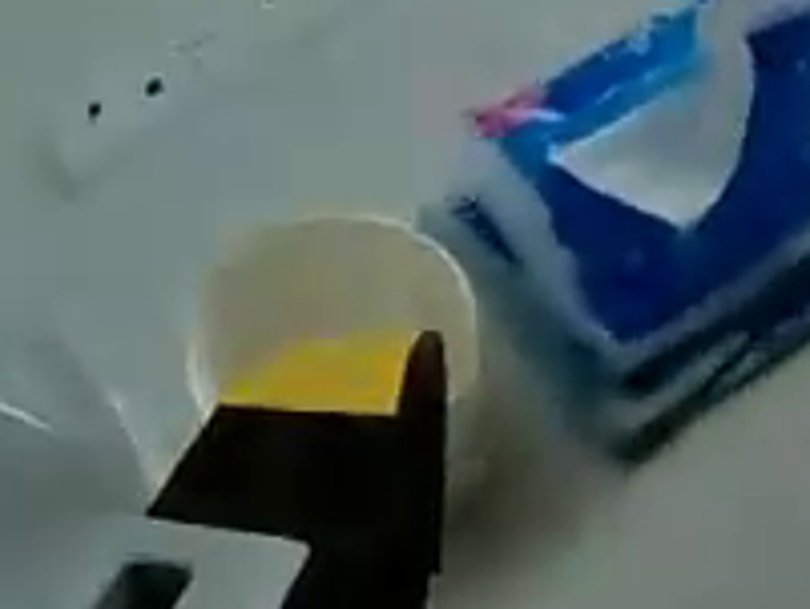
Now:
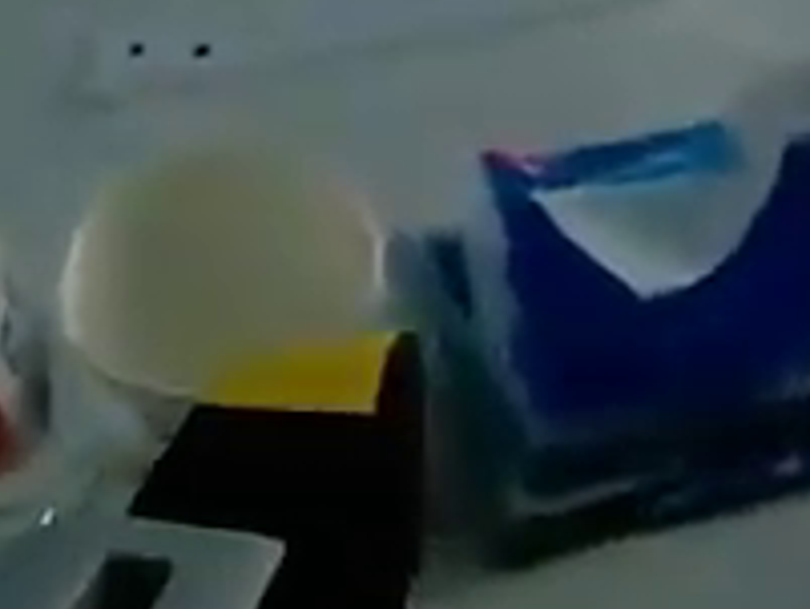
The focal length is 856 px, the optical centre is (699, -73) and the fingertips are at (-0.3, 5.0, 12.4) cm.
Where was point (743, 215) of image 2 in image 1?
[737, 120]
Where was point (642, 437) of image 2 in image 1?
[702, 329]
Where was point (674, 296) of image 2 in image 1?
[706, 214]
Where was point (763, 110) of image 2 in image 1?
[718, 9]
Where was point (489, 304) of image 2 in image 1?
[539, 257]
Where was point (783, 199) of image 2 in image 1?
[762, 90]
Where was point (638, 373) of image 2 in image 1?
[687, 279]
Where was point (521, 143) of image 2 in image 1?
[497, 89]
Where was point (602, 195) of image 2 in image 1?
[611, 137]
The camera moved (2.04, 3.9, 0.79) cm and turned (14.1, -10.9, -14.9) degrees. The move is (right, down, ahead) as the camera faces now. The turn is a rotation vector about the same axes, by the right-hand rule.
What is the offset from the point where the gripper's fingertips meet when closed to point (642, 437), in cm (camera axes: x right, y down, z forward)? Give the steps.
Match in image 1: (702, 329)
Lens distortion: too large to triangulate
Depth by eye ≈ 19.2 cm
Right of the camera ≈ -1.4 cm
Down from the camera ≈ 13.1 cm
From the fingertips = (right, down, depth) - fingertips = (-1.4, 13.1, 19.2) - (-0.3, 5.0, 12.4) = (-1.1, 8.1, 6.8) cm
Between the fingers? no
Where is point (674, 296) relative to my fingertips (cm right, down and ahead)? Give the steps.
Match in image 1: (706, 214)
Lens distortion: too large to triangulate
Depth by eye ≈ 19.8 cm
Right of the camera ≈ -0.6 cm
Down from the camera ≈ 9.1 cm
From the fingertips = (right, down, depth) - fingertips = (-0.6, 9.1, 19.8) - (-0.3, 5.0, 12.4) = (-0.3, 4.1, 7.4) cm
Between the fingers? no
